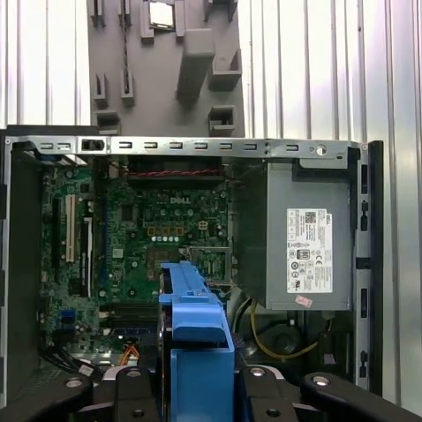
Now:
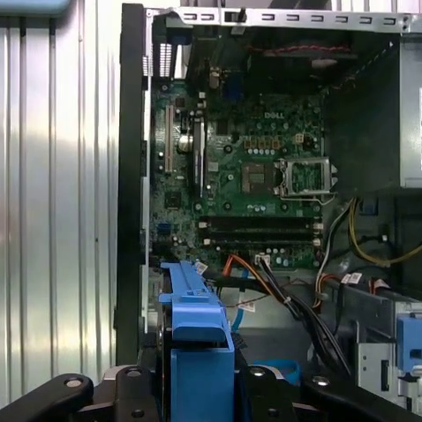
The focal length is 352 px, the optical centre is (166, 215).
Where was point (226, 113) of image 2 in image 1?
[131, 199]
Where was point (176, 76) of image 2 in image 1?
[78, 163]
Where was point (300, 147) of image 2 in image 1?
[206, 233]
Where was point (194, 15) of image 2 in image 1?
[50, 144]
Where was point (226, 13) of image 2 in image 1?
[84, 141]
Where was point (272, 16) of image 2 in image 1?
[129, 144]
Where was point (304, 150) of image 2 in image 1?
[210, 235]
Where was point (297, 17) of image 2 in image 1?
[155, 144]
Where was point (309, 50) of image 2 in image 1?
[173, 173]
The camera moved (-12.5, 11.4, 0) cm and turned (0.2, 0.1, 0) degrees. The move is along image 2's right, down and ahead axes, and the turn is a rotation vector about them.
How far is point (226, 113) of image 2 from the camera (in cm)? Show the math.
Same point in image 1: (131, 199)
Lens distortion: small
With the camera's turn undone = (131, 199) rotated by (-0.2, -0.1, 0) degrees = (130, 200)
Shift in x = 130 - 226 = -96 px
Pixels from centre = 130 - 166 = -36 px
Depth = (focal length * move right - pixels from centre * move ahead) / shift = (352 * (-12.5) - (-36) * 0) / (-96) = (-4400 - 0) / (-96) = -4400 / (-96) = 45.8 cm
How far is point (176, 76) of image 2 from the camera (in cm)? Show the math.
Same point in image 1: (78, 163)
Lens distortion: small
With the camera's turn undone = (78, 163) rotated by (-0.2, -0.1, 0) degrees = (77, 164)
Shift in x = 77 - 176 = -99 px
Pixels from centre = 77 - 166 = -89 px
Depth = (focal length * move right - pixels from centre * move ahead) / shift = (352 * (-12.5) - (-89) * 0) / (-99) = (-4400 - 0) / (-99) = -4400 / (-99) = 44.4 cm
